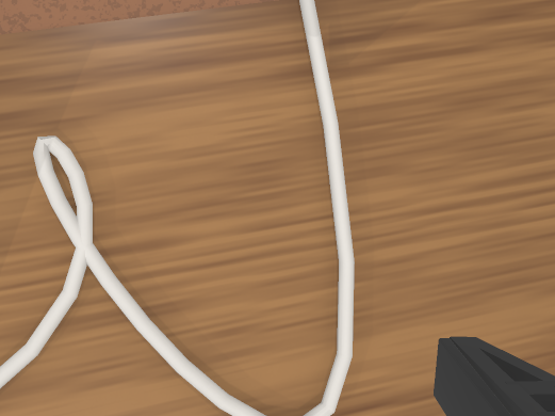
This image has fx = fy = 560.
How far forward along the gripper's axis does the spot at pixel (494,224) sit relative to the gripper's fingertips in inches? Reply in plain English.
For the fingertips to be even with the spot at pixel (494,224), the arm must advance 5in.
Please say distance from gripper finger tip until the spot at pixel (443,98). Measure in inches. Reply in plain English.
The spot at pixel (443,98) is located 7in from the end effector's fingertips.
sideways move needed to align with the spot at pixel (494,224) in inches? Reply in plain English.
Seen from the wrist camera, the spot at pixel (494,224) is offset from the fingertips by 5in right.
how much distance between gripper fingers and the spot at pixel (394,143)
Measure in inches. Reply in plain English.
The spot at pixel (394,143) lies roughly 6in from the fingertips.
